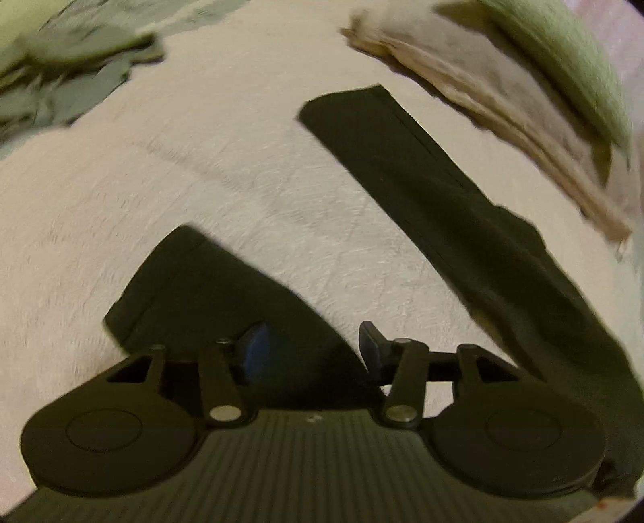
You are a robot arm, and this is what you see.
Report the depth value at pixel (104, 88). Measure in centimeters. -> The depth is 23.5 centimeters.
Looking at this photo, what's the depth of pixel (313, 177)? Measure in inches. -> It's roughly 9.9 inches from the lens.
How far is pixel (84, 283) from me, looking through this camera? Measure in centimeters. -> About 16.1 centimeters.
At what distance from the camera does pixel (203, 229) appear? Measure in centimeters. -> Close to 20.4 centimeters.
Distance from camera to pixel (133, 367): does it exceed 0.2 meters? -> No
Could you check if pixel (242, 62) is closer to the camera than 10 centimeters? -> No
